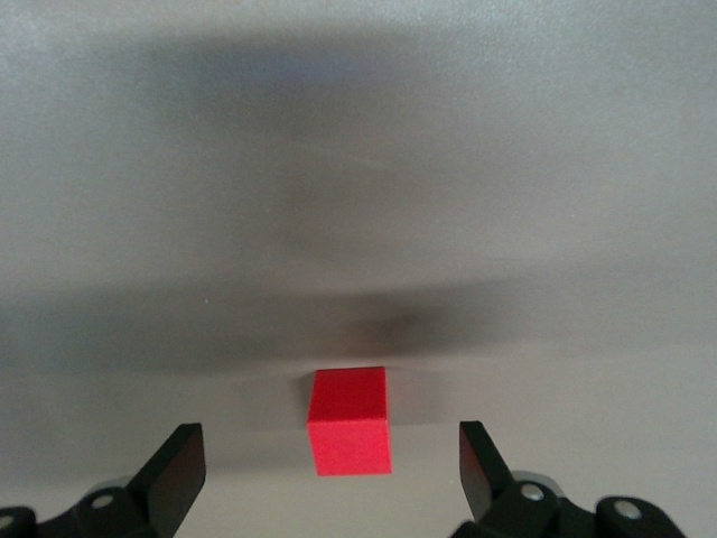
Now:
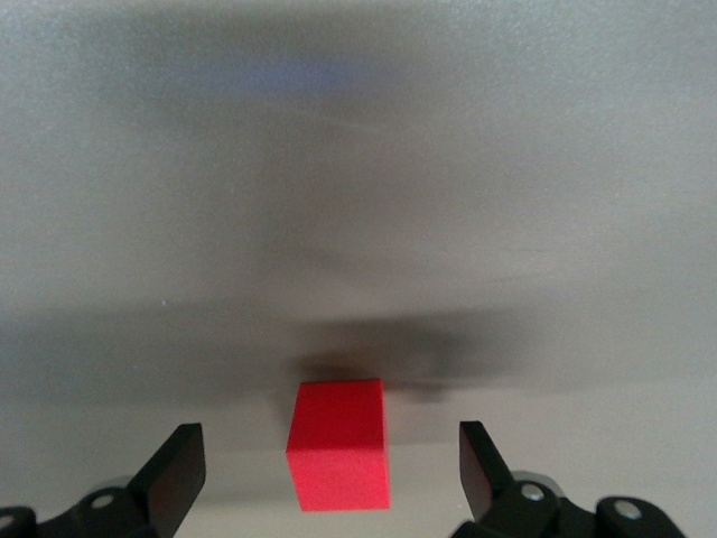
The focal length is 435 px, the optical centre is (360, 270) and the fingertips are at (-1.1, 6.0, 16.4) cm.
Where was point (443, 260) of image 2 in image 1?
[440, 242]
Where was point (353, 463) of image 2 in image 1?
[362, 434]
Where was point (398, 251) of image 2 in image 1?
[400, 236]
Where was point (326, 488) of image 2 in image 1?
[339, 455]
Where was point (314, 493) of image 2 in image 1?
[329, 460]
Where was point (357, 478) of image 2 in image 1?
[366, 447]
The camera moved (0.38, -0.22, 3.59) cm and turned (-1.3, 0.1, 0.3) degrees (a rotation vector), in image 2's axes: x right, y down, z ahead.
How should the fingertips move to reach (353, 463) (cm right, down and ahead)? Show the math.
Same point in image 1: (362, 434)
Lens distortion: small
With the camera's turn undone = (362, 434) rotated by (1.3, -0.1, -0.3) degrees = (362, 423)
Shift in y = 423 - 463 = -40 px
Pixels from centre = 423 - 270 = 153 px
Depth = (focal length × move down - pixels from centre × move ahead) / shift = (435 × (-0.22) - 153 × 3.59) / (-40) = (-95.7 - 549.27) / (-40) = -644.97 / (-40) = 16.1 cm
Right of the camera = (x - centre x) × depth / focal length = (353 - 360) × 16.1 / 435 = -0.3 cm
Down from the camera = (y - centre y) × depth / focal length = (463 - 270) × 16.1 / 435 = 7.1 cm
Offset = (right, down, depth) - fingertips = (-0.3, 7.1, 16.1) - (-1.1, 6.0, 16.4) = (0.8, 1.1, -0.3) cm
Between the fingers? maybe
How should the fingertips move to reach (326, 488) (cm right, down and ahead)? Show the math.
Same point in image 1: (339, 455)
Lens distortion: small
With the camera's turn undone = (339, 455) rotated by (1.3, -0.1, -0.3) degrees = (339, 444)
Shift in y = 444 - 488 = -44 px
Pixels from centre = 444 - 270 = 174 px
Depth = (focal length × move down - pixels from centre × move ahead) / shift = (435 × (-0.22) - 174 × 3.59) / (-44) = (-95.7 - 624.66) / (-44) = -720.36 / (-44) = 16.4 cm
Right of the camera = (x - centre x) × depth / focal length = (326 - 360) × 16.4 / 435 = -1.3 cm
Down from the camera = (y - centre y) × depth / focal length = (488 - 270) × 16.4 / 435 = 8.2 cm
Offset = (right, down, depth) - fingertips = (-1.3, 8.2, 16.4) - (-1.1, 6.0, 16.4) = (-0.2, 2.2, 0.0) cm
Between the fingers? no
